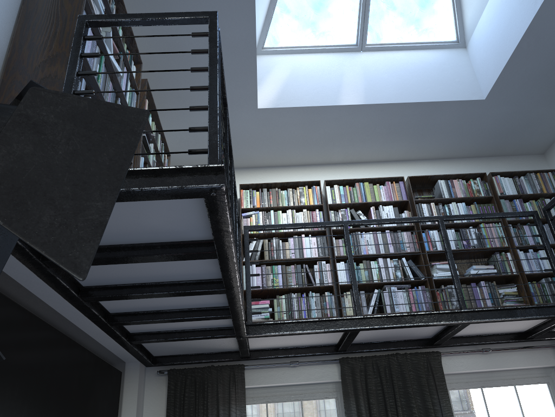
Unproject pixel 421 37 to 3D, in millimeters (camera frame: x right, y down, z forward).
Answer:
(1503, -1579, 4998)

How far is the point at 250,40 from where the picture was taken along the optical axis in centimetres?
385

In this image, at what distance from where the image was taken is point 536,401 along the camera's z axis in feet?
14.6

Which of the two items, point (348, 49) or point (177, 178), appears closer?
point (177, 178)

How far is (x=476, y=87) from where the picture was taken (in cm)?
477

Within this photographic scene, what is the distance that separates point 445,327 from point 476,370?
2.30 ft

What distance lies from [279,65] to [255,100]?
2.03ft

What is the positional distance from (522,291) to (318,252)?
1.96m

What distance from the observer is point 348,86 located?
474 centimetres

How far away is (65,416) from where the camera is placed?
9.29 ft

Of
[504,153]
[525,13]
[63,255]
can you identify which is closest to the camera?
[63,255]

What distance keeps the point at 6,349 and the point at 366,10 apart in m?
4.16

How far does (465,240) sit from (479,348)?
1.02 metres

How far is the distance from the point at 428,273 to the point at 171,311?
2.63m

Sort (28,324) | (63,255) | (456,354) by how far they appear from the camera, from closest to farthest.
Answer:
(63,255) < (28,324) < (456,354)

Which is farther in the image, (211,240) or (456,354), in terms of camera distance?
(456,354)

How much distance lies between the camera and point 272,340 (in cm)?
412

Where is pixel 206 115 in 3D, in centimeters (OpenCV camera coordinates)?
(-69, -70, 463)

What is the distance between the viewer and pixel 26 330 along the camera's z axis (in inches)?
94.7

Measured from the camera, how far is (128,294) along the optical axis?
8.70ft

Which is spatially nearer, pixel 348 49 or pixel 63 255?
pixel 63 255

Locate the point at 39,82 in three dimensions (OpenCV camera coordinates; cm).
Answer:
(-100, -45, 201)

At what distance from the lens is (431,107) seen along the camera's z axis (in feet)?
15.6
